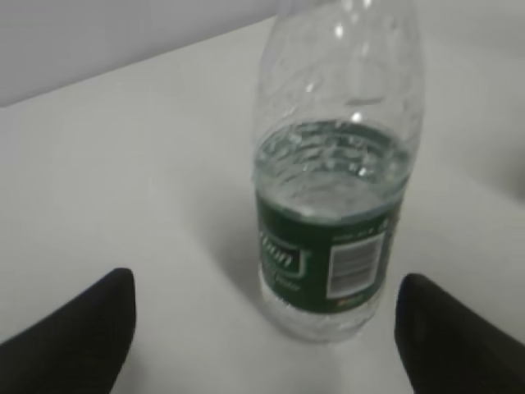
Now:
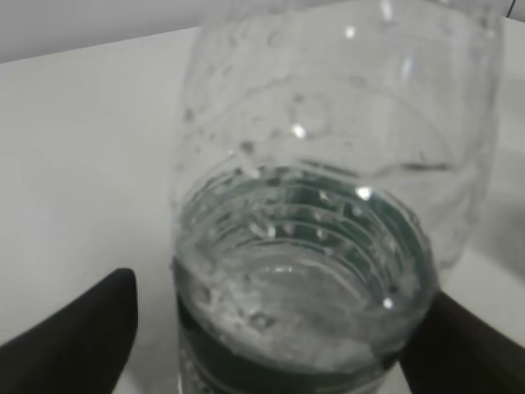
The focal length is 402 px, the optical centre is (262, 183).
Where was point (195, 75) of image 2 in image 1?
[259, 59]
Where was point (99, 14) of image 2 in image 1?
[179, 17]
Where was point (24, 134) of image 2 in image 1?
[135, 118]
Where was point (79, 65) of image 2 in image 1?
[167, 61]
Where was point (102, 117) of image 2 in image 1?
[189, 101]
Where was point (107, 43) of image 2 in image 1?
[186, 40]
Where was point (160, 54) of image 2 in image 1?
[229, 45]
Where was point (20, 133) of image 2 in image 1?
[133, 117]
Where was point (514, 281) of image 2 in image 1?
[524, 204]
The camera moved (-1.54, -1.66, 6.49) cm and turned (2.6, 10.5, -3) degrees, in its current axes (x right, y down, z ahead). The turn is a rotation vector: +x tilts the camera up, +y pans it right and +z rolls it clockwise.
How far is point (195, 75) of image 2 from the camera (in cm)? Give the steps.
In image 1: (259, 59)
Lens distortion: small
Corrected for the turn = (259, 59) rotated by (-2.6, -10.5, 3) degrees = (191, 75)
Disparity in x = 191 - 195 = -4 px, too small to triangulate
Depth by eye ≈ 34.9 cm
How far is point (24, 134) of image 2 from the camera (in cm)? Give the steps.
In image 1: (135, 118)
Lens distortion: small
Corrected for the turn = (135, 118) rotated by (-2.6, -10.5, 3) degrees = (53, 123)
Disparity in x = 53 - 24 = 29 px
Pixels from centre = 53 - 262 = -209 px
Depth = (focal length * move right - pixels from centre * move ahead) / disparity = (402 * (-1.54) - (-209) * 6.49) / 29 = (-619.08 - (-1356.41)) / 29 = 737.33 / 29 = 25.4 cm
